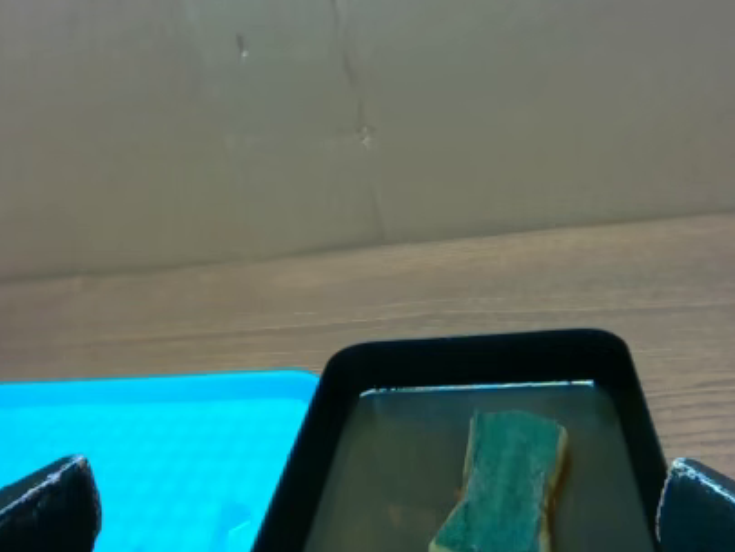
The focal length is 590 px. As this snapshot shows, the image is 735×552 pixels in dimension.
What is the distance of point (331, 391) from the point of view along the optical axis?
0.376m

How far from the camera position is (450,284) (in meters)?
0.541

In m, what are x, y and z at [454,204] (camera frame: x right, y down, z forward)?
(0.093, -0.076, 0.622)

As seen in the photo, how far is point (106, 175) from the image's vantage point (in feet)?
2.233

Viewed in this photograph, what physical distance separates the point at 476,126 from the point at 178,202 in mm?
345

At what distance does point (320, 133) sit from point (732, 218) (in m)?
0.409

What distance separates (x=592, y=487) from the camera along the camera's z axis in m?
0.301

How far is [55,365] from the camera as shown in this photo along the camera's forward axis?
21.62 inches

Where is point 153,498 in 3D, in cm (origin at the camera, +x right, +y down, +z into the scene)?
(-13.1, 13.6, 36.2)

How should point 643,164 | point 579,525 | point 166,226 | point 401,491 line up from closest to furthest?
point 579,525 → point 401,491 → point 643,164 → point 166,226

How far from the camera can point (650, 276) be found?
48.2 centimetres

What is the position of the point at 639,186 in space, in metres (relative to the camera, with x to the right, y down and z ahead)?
(0.270, -0.089, 0.578)

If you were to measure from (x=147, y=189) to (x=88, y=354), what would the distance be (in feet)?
0.700

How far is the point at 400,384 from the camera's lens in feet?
1.314

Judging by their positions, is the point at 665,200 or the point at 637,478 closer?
the point at 637,478

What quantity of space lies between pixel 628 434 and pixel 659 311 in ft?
0.499

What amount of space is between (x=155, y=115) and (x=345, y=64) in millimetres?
218

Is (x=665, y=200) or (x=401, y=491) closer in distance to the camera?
(x=401, y=491)

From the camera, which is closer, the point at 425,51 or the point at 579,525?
the point at 579,525

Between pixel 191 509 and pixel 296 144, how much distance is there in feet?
1.276

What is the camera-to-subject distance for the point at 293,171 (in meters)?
0.636

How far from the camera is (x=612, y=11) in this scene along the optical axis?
1.669 feet

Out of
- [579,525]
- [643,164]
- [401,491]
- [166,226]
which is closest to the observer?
[579,525]
